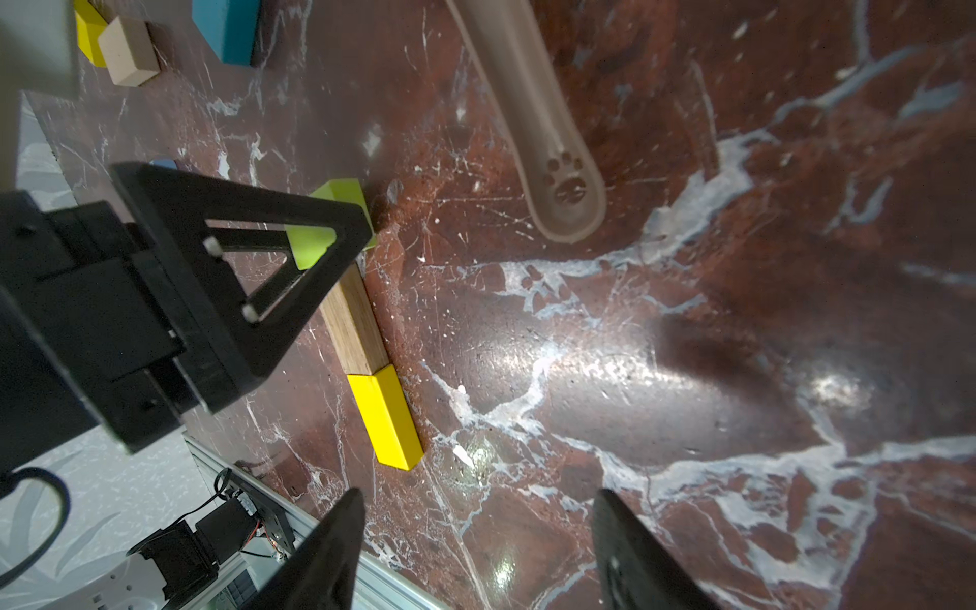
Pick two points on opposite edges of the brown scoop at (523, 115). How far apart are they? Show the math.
Actual size: about 1.9 cm
Opposite edges: (500, 125), (564, 99)
Size in pixels = sqrt((564 - 500)^2 + (125 - 99)^2) = 69 px
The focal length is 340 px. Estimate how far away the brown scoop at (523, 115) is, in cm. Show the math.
Depth = focal length * actual size / size in pixels = 340 * 1.9 / 69 = 9.4 cm
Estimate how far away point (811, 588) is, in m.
0.115
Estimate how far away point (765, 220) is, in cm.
9.1
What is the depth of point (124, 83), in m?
0.264
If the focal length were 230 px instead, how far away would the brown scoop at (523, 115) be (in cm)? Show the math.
Depth = focal length * actual size / size in pixels = 230 * 1.9 / 69 = 6.3 cm
